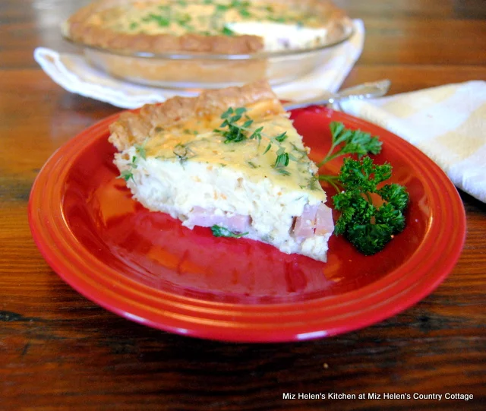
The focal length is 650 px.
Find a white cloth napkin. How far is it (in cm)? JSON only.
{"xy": [143, 95], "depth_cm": 44.1}
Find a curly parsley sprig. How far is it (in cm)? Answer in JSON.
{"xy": [363, 207], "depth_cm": 31.8}
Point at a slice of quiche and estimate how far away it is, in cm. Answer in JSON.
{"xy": [226, 168], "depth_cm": 33.3}
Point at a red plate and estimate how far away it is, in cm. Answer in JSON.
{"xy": [238, 269], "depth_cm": 31.1}
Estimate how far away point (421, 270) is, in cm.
27.5
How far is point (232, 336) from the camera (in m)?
0.253
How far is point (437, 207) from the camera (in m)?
0.309
